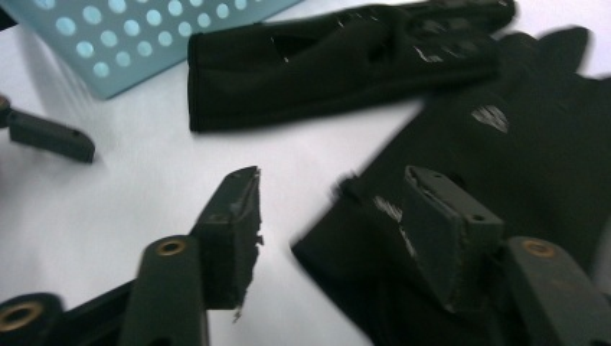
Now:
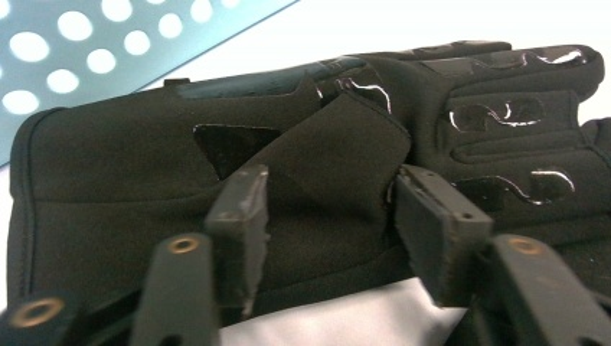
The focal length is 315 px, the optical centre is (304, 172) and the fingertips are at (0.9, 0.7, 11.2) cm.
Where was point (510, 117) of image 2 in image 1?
[450, 27]
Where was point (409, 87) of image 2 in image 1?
[393, 15]
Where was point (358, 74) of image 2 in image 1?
[362, 12]
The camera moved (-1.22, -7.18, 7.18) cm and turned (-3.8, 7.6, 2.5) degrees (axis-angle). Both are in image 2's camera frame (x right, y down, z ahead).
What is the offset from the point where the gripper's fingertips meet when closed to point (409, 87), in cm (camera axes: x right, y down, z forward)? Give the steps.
In image 1: (393, 15)
Lens distortion: small
Corrected for the turn = (393, 15) rotated by (3.8, -7.6, -2.5) degrees = (344, -10)
Parallax in y = -10 - 87 = -97 px
Pixels from centre = -10 - 172 = -182 px
Depth = (focal length * move down - pixels from centre * move ahead) / parallax = (315 * (-7.18) - (-182) * 7.18) / (-97) = (-2261.7 - (-1306.76)) / (-97) = -954.94 / (-97) = 9.8 cm
Right of the camera = (x - centre x) * depth / focal length = (409 - 304) * 9.8 / 315 = 3.3 cm
Down from the camera = (y - centre y) * depth / focal length = (87 - 172) * 9.8 / 315 = -2.6 cm
Offset = (right, down, depth) - fingertips = (3.3, -2.6, 9.8) - (0.9, 0.7, 11.2) = (2.4, -3.3, -1.4) cm
Would the fingertips close on that exact spot? no
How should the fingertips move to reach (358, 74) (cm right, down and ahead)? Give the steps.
In image 1: (362, 12)
Lens distortion: small
Corrected for the turn = (362, 12) rotated by (3.8, -7.6, -2.5) degrees = (313, -14)
Parallax in y = -14 - 74 = -88 px
Pixels from centre = -14 - 172 = -186 px
Depth = (focal length * move down - pixels from centre * move ahead) / parallax = (315 * (-7.18) - (-186) * 7.18) / (-88) = (-2261.7 - (-1335.48)) / (-88) = -926.22 / (-88) = 10.5 cm
Right of the camera = (x - centre x) * depth / focal length = (358 - 304) * 10.5 / 315 = 1.8 cm
Down from the camera = (y - centre y) * depth / focal length = (74 - 172) * 10.5 / 315 = -3.3 cm
Offset = (right, down, depth) - fingertips = (1.8, -3.3, 10.5) - (0.9, 0.7, 11.2) = (0.9, -4.0, -0.7) cm
Would the fingertips close on that exact spot? no
